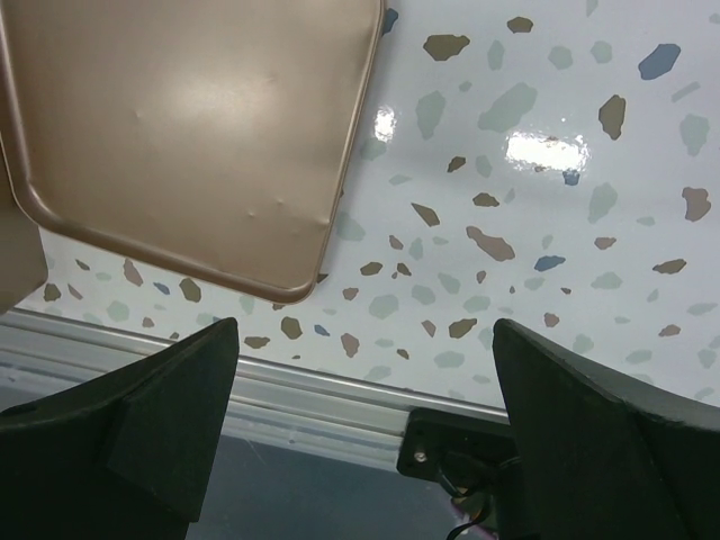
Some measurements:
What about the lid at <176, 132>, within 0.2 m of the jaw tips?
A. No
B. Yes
B. Yes
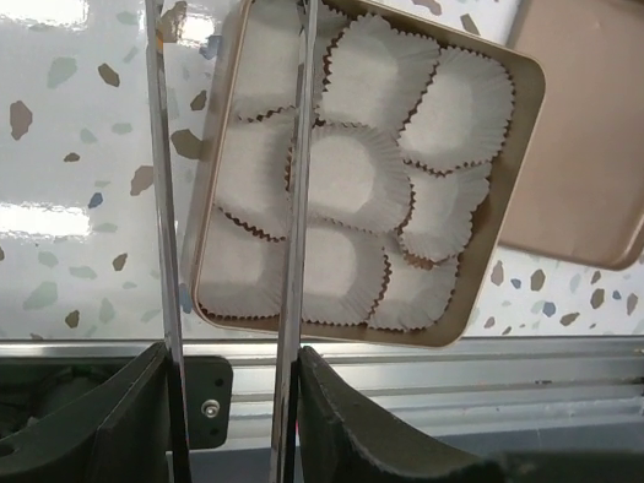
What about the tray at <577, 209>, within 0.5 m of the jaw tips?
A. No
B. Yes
B. Yes
